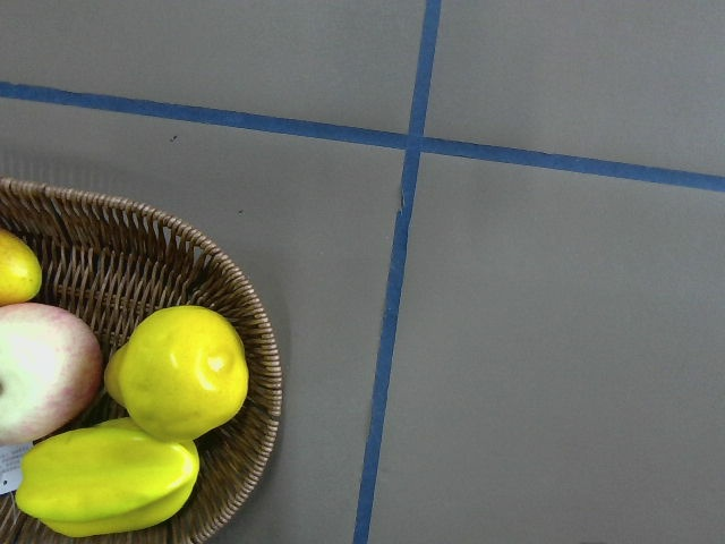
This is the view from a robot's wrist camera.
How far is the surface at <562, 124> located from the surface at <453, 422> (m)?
They're about 0.215 metres apart.

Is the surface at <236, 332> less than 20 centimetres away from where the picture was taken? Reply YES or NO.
NO

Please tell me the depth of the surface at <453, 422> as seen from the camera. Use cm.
Roughly 36.2 centimetres from the viewpoint.

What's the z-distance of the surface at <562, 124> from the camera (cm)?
I'd estimate 34.9 centimetres.

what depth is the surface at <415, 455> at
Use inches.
Depth: 14.3 inches.

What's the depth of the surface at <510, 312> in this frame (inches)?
The depth is 14.1 inches.

